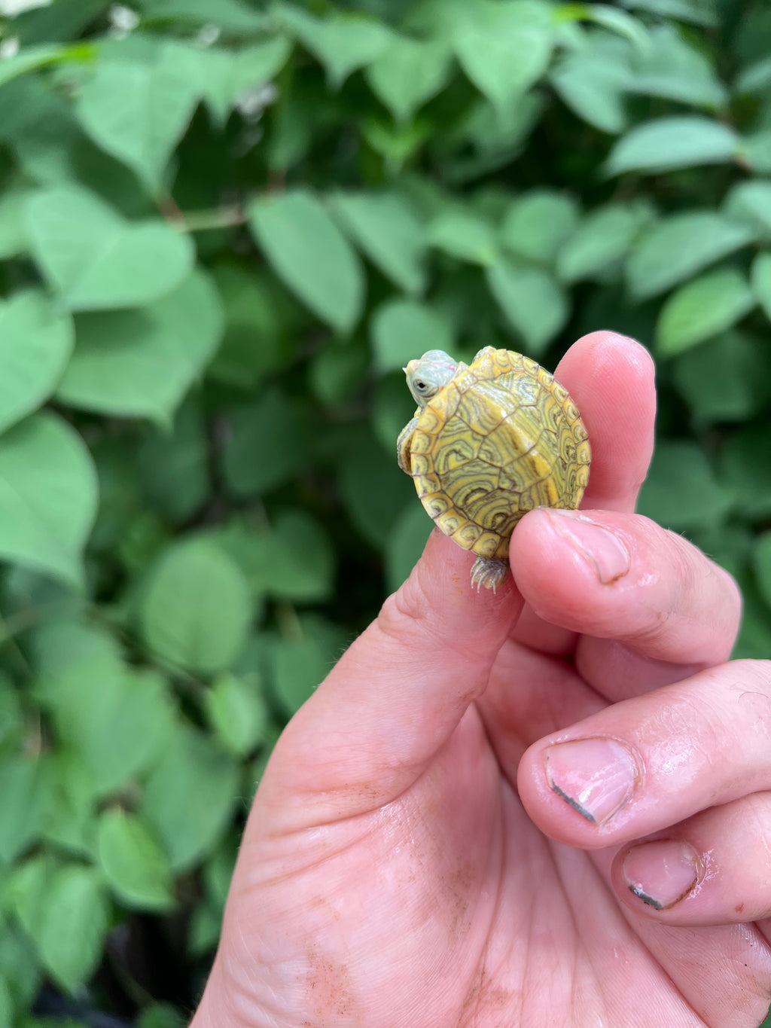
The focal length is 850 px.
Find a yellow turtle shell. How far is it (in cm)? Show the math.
Position in the image: (495, 449)
Edge pixels: (447, 534), (542, 369)
Apparent span = √((542 − 447)² + (534 − 369)²) = 190 px
Physical span ≈ 2.7 cm
Depth = focal length × physical span / apparent span = 850 × 2.7 / 190 = 12.1 cm
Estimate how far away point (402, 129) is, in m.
0.17
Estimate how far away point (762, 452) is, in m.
0.18
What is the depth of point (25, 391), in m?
0.13
